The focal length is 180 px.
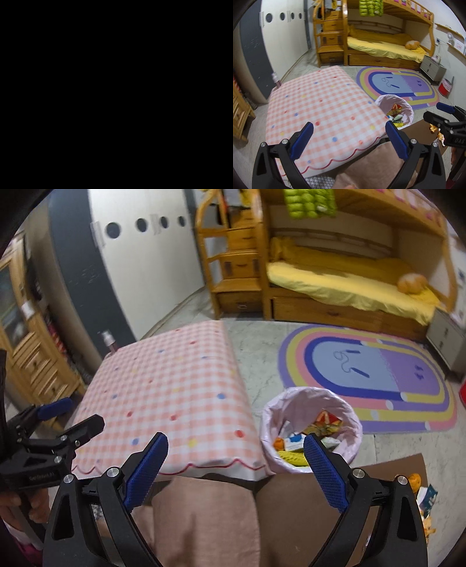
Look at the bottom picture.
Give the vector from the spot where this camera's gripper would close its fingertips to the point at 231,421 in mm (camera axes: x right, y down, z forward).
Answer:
(-7, 21, 171)

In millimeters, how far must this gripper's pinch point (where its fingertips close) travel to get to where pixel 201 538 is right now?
140

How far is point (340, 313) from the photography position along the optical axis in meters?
1.11

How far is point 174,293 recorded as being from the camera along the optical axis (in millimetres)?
1746

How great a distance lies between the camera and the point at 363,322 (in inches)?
42.58

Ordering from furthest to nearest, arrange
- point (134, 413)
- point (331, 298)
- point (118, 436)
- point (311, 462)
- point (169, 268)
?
point (169, 268)
point (331, 298)
point (134, 413)
point (118, 436)
point (311, 462)

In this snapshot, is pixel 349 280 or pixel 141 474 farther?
pixel 349 280

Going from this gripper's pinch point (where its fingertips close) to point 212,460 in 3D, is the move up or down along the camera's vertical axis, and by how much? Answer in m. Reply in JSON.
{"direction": "down", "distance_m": 0.071}

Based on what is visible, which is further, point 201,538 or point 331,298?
point 331,298

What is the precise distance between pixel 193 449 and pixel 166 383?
180 mm

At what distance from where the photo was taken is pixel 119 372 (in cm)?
45.2

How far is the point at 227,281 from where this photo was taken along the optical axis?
144.2 centimetres

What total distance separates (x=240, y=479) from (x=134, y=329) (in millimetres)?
1525

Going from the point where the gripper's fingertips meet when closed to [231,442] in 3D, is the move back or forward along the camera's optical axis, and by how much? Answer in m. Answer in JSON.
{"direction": "forward", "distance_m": 0.139}

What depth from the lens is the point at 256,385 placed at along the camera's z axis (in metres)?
0.91

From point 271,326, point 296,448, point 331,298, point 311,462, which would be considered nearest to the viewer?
point 311,462

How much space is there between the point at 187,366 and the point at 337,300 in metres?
1.20

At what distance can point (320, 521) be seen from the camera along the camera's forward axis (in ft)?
0.78

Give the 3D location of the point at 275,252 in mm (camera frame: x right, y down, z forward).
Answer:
(425, -1453, 1493)

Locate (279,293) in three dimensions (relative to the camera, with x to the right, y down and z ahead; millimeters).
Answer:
(328, -684, 1171)

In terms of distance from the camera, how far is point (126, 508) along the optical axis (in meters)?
0.05

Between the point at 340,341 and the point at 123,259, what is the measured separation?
1.80 meters

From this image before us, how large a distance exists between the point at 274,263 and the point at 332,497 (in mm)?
1826

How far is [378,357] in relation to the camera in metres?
0.91

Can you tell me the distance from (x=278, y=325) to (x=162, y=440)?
4.406ft

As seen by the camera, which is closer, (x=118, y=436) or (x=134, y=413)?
(x=118, y=436)

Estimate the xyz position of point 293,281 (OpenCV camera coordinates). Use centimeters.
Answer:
(40.8, -73.8, 105.6)
